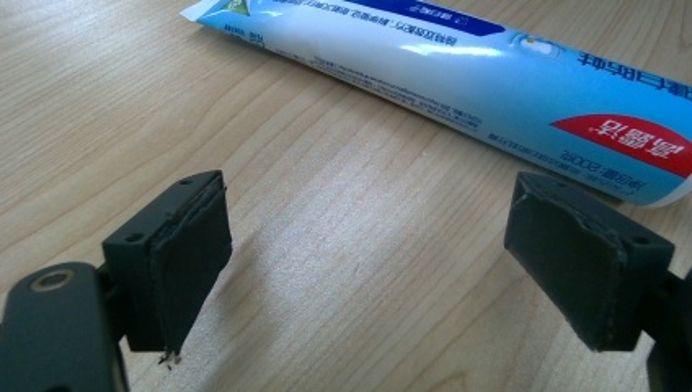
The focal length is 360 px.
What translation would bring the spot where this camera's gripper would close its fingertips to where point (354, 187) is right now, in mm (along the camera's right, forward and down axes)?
(-7, 16, -5)

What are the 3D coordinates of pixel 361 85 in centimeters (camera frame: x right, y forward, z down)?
(0.6, 13.7, -4.3)

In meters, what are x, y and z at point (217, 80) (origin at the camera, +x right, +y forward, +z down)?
(-0.053, 0.147, -0.048)

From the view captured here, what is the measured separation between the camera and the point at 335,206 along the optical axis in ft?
0.408

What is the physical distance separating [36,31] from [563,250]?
21.9 centimetres

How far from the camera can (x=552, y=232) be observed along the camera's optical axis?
8.0 cm

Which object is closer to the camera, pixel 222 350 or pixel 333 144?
pixel 222 350

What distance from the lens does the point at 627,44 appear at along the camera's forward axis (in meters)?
0.162

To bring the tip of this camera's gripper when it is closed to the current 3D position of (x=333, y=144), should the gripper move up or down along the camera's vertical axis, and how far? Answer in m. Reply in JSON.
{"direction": "up", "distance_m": 0.022}

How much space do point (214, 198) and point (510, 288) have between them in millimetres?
94

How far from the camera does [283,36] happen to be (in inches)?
5.34

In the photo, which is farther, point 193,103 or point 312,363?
point 193,103

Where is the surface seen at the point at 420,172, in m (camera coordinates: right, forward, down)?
(0.027, 0.131, -0.009)

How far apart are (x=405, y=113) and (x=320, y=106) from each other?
34 mm

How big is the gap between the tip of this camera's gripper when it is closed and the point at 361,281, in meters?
0.026

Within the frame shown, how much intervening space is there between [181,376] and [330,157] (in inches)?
3.31

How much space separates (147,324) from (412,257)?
0.078 m

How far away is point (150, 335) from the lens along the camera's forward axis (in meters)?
0.068

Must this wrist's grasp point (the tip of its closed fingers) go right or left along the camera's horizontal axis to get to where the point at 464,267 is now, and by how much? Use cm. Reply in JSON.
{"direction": "right", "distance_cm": 2.9}

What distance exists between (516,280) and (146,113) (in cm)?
14.9

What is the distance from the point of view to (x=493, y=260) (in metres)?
0.118

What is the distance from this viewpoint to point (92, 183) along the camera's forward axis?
12.5cm

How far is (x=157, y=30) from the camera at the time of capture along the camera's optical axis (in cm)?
15.8

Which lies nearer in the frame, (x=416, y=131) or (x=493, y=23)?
(x=493, y=23)

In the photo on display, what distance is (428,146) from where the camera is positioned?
0.136 m
